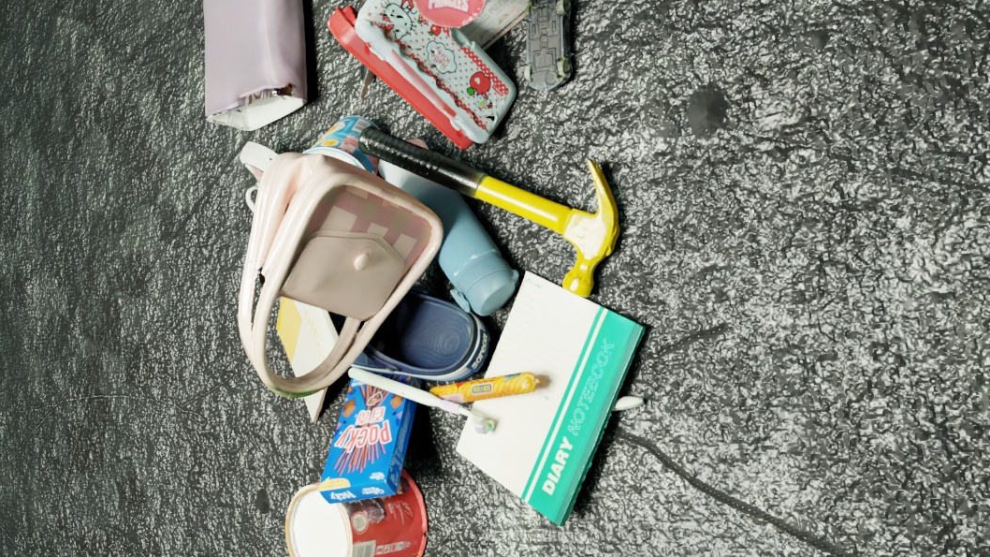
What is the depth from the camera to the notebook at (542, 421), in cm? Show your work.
Edge pixels: (589, 299), (510, 492)
Real span across the view ≈ 20.9 cm
Span in pixels = √((589 - 510)² + (492 - 299)²) = 209 px
Focal length ≈ 860 px
Distance = focal length · real span / span in pixels = 860 · 20.9 / 209 = 86.0 cm
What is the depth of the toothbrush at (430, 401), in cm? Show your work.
Edge pixels: (350, 368), (493, 429)
Real span across the view ≈ 16.7 cm
Span in pixels = √((493 - 350)² + (429 - 368)²) = 155 px
Distance = focal length · real span / span in pixels = 860 · 16.7 / 155 = 92.7 cm
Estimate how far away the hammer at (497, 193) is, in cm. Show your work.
Edge pixels: (365, 128), (594, 282)
Real span across the view ≈ 28.5 cm
Span in pixels = √((594 - 365)² + (282 - 128)²) = 276 px
Distance = focal length · real span / span in pixels = 860 · 28.5 / 276 = 88.8 cm
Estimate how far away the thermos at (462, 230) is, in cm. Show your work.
Edge pixels: (382, 158), (495, 311)
Real span across the view ≈ 20.9 cm
Span in pixels = √((495 - 382)² + (311 - 158)²) = 190 px
Distance = focal length · real span / span in pixels = 860 · 20.9 / 190 = 94.6 cm
